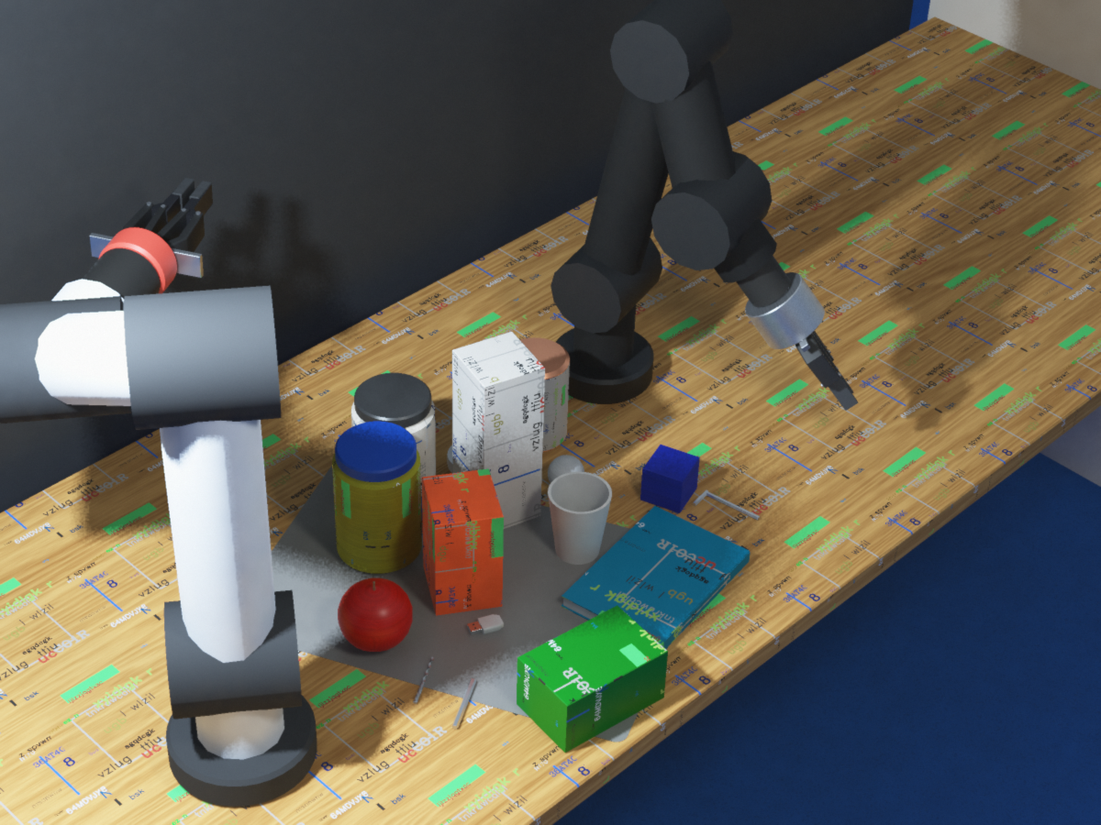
Who's closer to the camera, the box @ 591,677 or the hex key @ 725,503?
(a) the box
(b) the hex key
a
If you stretched a string from the jar @ 377,497 straight to the box @ 591,677, how long would it be?
(a) 89 cm
(b) 17 cm
(c) 51 cm
(d) 29 cm
d
the jar @ 377,497 further than 100 cm from cam
(a) No
(b) Yes
b
Kindly provide the distance between the spot at 161,550 and the hex key @ 725,503.
(a) 60 cm
(b) 118 cm
(c) 84 cm
a
Of the spot at 161,550 and the spot at 211,639, which one is farther from the camera?
(a) the spot at 161,550
(b) the spot at 211,639
a
